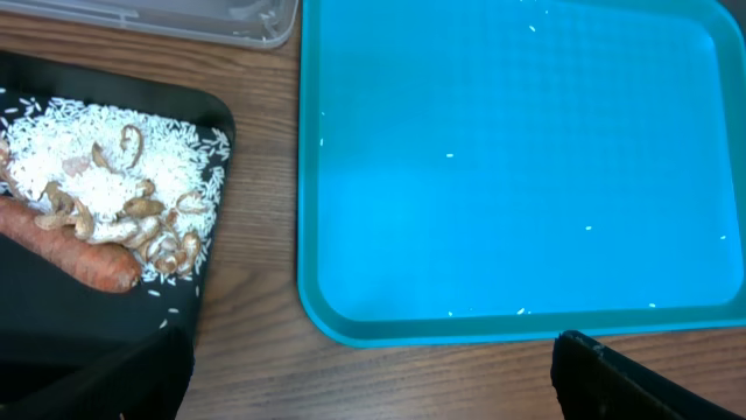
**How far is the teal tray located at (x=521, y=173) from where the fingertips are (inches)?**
Approximately 10.0 inches

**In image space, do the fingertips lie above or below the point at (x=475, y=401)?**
Above

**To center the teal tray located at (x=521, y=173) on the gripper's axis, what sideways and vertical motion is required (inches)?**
4.7 inches to the right / 1.4 inches down

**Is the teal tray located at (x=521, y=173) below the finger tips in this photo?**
No

